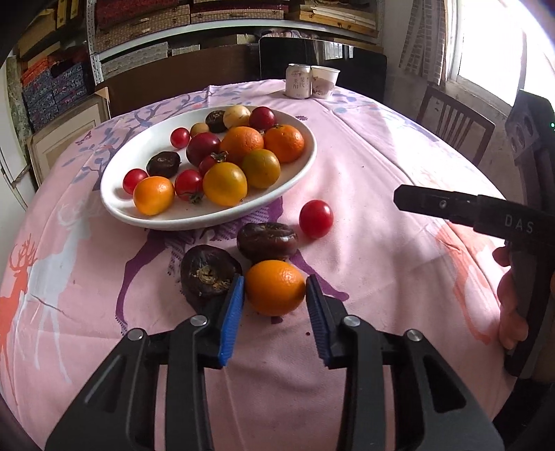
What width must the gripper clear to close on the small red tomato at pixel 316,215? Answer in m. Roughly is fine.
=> 0.03 m
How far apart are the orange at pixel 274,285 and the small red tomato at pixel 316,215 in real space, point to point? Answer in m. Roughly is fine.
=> Best guess: 0.07 m.
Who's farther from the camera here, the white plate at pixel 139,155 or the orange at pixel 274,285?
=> The white plate is farther.
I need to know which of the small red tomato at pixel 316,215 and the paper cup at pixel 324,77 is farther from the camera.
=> That's the paper cup.
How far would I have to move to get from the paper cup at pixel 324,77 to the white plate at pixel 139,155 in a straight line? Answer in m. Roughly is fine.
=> Roughly 0.45 m in a straight line.
